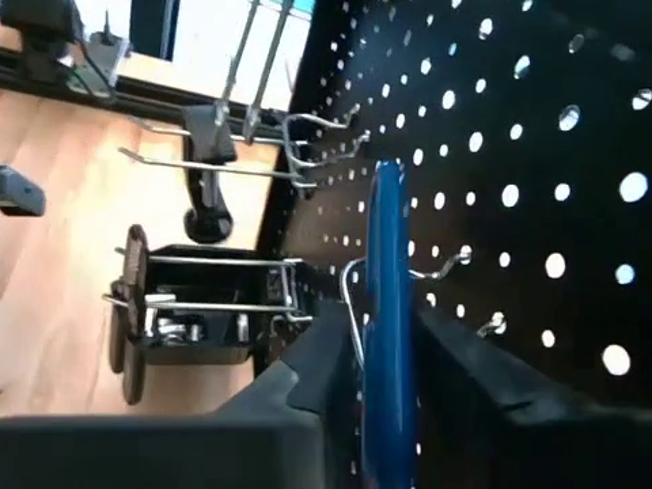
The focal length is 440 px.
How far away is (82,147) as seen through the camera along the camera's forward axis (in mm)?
589

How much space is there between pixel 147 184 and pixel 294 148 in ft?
1.080

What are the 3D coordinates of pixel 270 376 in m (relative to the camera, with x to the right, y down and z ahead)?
(-0.008, 0.020, 0.068)

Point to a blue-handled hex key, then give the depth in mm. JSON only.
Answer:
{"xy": [385, 299], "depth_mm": 94}

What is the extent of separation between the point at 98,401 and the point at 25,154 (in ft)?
1.109

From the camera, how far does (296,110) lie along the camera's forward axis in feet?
1.071

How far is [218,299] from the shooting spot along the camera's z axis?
0.340 meters

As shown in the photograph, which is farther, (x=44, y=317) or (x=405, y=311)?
(x=44, y=317)

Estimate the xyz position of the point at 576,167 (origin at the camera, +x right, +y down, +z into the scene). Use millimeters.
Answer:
(65, -20, 112)

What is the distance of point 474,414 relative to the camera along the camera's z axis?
66 millimetres

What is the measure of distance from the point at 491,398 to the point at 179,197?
578 mm

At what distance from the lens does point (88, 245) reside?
0.493m

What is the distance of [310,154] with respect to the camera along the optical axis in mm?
314

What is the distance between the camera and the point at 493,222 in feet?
0.454

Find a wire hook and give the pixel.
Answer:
(347, 300)

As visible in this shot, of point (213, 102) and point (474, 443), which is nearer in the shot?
point (474, 443)

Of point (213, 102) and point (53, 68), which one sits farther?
point (213, 102)

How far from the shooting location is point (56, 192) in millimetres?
525

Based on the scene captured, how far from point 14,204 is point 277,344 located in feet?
0.659
